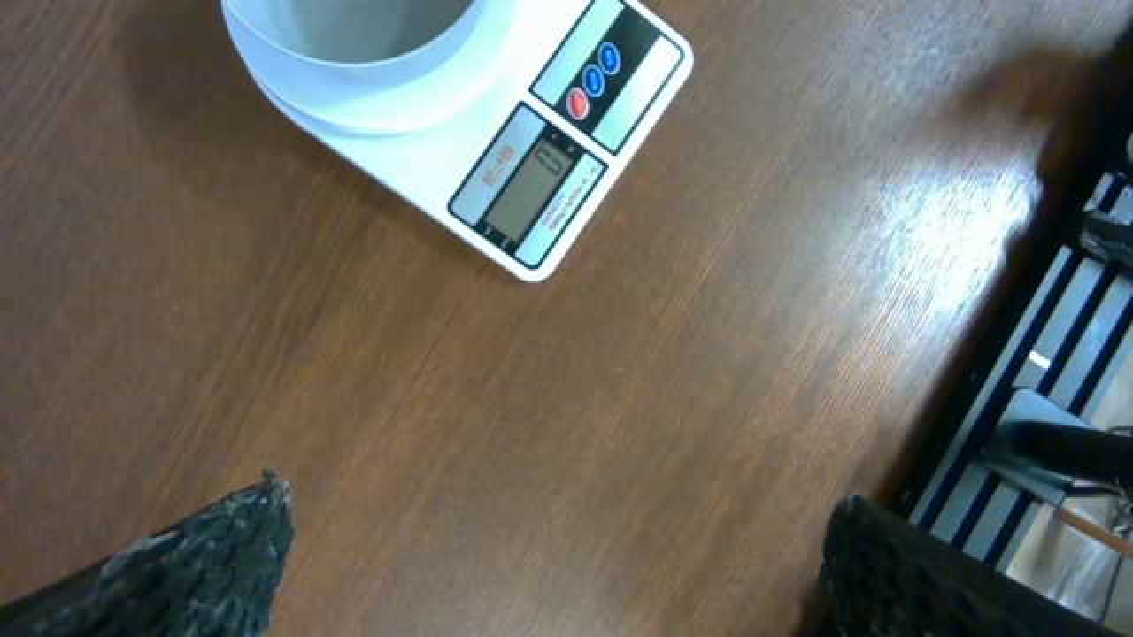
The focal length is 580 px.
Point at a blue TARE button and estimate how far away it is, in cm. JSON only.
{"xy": [608, 52], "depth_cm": 29.5}
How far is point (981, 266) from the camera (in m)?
0.32
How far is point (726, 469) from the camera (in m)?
0.31
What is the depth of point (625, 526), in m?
0.31
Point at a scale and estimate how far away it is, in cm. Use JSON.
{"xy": [498, 121], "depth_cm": 28.9}
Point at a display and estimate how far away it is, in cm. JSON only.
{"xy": [549, 161], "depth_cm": 29.4}
